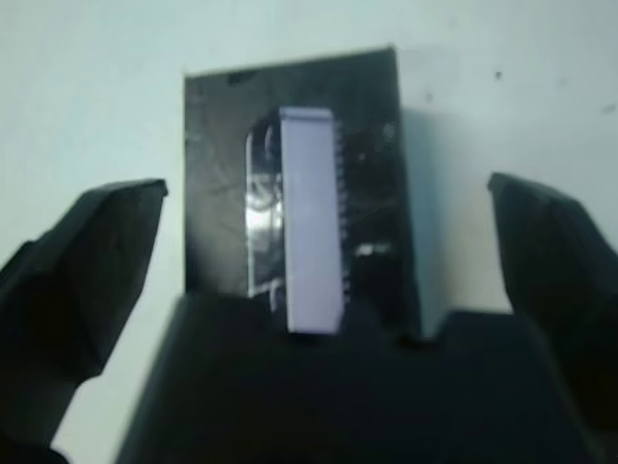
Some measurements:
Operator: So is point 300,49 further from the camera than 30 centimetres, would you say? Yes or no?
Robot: no
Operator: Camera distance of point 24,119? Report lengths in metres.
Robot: roughly 0.161 metres
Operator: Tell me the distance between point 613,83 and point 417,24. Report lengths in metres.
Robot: roughly 0.060 metres
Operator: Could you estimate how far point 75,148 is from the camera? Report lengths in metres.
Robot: roughly 0.154 metres
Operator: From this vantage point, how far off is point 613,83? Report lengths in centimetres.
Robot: roughly 11.1 centimetres
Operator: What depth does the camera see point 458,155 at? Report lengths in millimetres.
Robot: roughly 119 millimetres
